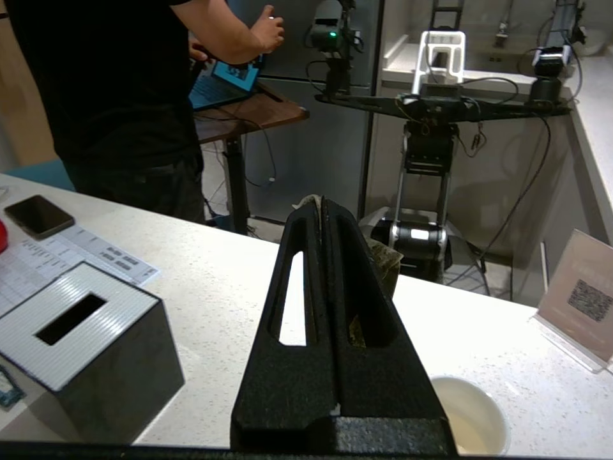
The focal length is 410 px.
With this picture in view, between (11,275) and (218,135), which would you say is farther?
(218,135)

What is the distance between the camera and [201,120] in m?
1.37

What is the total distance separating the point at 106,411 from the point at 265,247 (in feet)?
1.28

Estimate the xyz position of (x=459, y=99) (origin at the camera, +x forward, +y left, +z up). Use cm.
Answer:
(120.3, -43.6, 37.6)

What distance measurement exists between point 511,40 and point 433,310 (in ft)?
5.48

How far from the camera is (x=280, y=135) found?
1.80 metres

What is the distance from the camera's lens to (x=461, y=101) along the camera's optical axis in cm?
120.8

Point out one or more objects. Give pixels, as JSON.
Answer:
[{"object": "tea bag", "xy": [384, 269]}]

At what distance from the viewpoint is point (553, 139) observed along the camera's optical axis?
152.2 centimetres

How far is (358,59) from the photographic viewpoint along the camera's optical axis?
1559mm

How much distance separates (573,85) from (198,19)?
127.0 centimetres

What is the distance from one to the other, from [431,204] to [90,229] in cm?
135.4

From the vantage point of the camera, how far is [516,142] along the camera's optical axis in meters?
1.57

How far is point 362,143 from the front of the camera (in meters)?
1.71

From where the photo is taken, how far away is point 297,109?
4.618ft

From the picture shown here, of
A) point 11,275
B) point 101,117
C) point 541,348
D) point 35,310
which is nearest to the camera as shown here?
point 35,310

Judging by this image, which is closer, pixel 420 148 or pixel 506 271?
pixel 420 148

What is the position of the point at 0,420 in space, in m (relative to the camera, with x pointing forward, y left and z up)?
(0.478, 0.380, -0.236)
